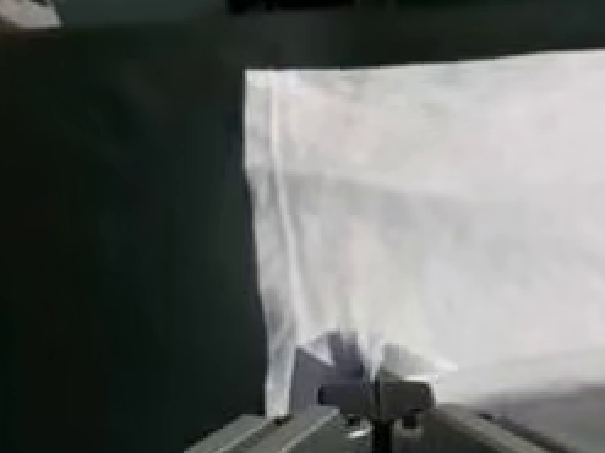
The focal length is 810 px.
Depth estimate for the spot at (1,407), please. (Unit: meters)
It's about 0.303 m away.
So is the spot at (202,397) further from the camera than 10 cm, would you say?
yes
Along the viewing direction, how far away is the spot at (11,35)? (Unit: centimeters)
Roughly 54.4 cm from the viewpoint.
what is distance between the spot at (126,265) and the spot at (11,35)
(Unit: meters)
About 0.261 m, straight-line.
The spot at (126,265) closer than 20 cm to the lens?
no
